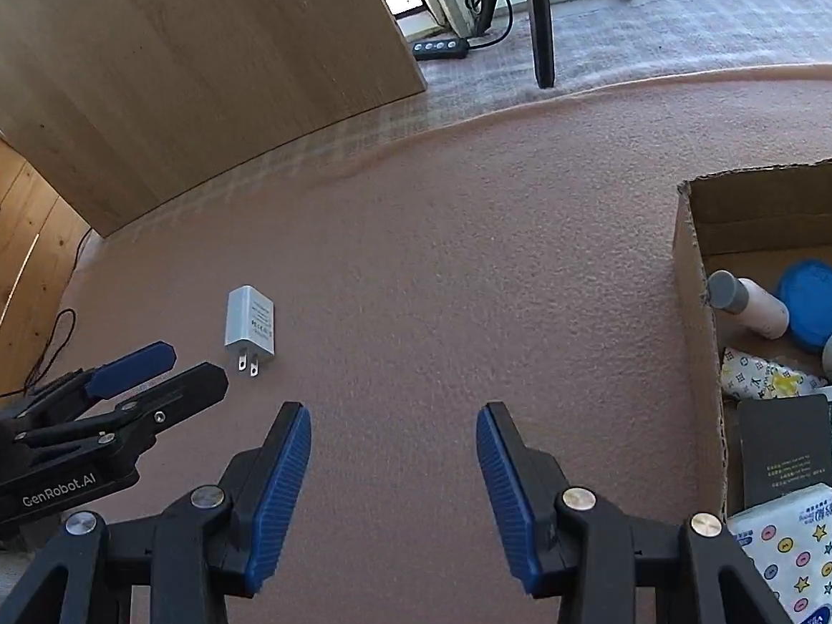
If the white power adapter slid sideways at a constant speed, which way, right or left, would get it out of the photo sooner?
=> left
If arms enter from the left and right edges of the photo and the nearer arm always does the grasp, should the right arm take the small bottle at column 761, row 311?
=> yes
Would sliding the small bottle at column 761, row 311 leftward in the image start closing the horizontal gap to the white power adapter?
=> yes
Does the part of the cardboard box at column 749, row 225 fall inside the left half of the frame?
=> no
